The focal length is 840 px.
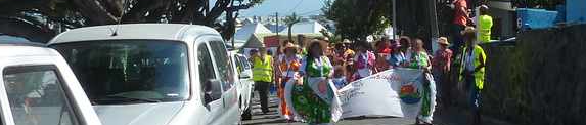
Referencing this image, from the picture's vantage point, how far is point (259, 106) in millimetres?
18362

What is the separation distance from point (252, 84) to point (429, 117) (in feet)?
16.4

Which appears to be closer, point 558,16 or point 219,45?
point 219,45

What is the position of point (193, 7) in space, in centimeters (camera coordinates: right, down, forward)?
(-319, -177, 2749)

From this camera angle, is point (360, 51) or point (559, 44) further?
point (360, 51)

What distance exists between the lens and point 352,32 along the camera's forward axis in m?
52.9

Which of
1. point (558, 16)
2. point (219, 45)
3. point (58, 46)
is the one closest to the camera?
point (58, 46)

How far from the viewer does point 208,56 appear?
7479mm

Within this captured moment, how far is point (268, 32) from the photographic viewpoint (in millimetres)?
78812

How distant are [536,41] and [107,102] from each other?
6.07 m

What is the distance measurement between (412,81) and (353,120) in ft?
5.21

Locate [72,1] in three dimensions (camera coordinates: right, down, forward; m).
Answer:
(-5.81, -1.60, 22.69)

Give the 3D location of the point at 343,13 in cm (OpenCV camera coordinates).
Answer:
(282, -273, 4700)

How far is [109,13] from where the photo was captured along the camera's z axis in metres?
21.6

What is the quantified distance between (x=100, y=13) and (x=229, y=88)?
13.2 meters

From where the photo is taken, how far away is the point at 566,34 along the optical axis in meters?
9.43

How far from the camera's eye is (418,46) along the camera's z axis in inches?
471

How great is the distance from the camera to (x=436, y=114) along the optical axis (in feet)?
45.5

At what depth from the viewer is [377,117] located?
43.8 ft

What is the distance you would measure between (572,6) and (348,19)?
19421 millimetres

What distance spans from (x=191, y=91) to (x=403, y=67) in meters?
6.38

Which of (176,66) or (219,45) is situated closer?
(176,66)

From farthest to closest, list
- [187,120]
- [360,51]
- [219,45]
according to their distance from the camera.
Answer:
[360,51], [219,45], [187,120]
